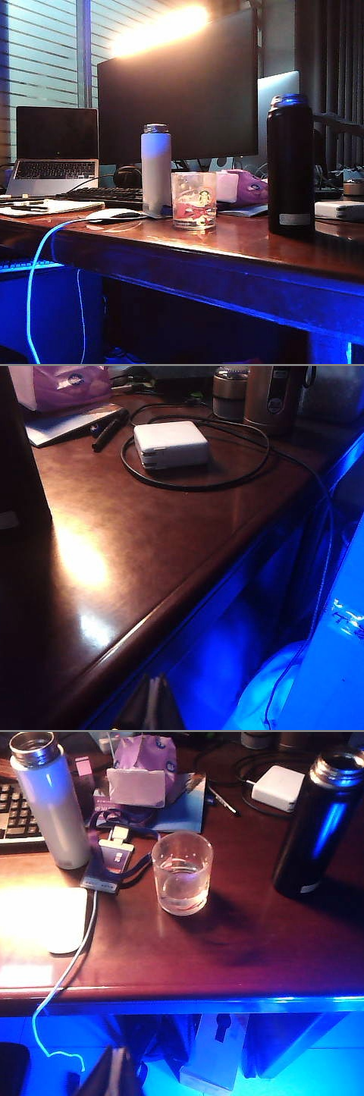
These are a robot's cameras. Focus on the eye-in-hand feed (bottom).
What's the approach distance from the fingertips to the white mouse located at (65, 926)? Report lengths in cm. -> Roughly 35.3 cm ahead of the tips.
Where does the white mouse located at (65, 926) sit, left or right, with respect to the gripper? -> Hmm, left.
